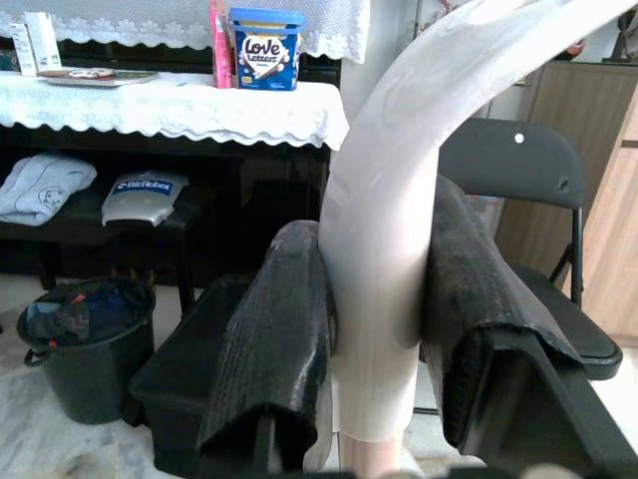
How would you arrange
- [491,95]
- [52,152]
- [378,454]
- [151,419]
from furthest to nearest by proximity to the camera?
[52,152] > [151,419] > [378,454] > [491,95]

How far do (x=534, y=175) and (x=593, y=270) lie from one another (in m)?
0.459

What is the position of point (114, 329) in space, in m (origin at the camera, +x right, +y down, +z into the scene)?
(-0.457, 0.221, 0.886)

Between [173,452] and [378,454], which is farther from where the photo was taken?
[173,452]

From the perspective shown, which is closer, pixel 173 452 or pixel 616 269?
pixel 173 452

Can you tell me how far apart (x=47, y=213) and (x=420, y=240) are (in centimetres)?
108.3

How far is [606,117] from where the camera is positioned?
1018mm

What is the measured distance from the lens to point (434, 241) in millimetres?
73

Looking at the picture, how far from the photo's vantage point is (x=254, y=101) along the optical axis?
893 mm

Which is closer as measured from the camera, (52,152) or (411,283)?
(411,283)

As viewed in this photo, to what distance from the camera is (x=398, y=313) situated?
74mm

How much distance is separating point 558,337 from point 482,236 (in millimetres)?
20

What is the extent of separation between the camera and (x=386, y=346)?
0.080 meters

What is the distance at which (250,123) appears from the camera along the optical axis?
0.901 meters

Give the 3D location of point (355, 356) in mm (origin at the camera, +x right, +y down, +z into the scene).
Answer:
(7, 26, 82)

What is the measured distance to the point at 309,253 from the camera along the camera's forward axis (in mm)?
75

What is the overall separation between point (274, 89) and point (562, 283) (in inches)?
32.68

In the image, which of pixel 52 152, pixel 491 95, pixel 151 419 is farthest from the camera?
pixel 52 152

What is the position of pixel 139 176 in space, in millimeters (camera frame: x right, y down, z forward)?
(-464, -137, 1029)

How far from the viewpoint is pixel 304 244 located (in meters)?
0.078

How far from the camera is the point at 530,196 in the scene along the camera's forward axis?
87.8cm

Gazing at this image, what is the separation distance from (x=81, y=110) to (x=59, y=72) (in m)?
0.105

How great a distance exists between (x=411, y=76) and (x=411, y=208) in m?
0.020
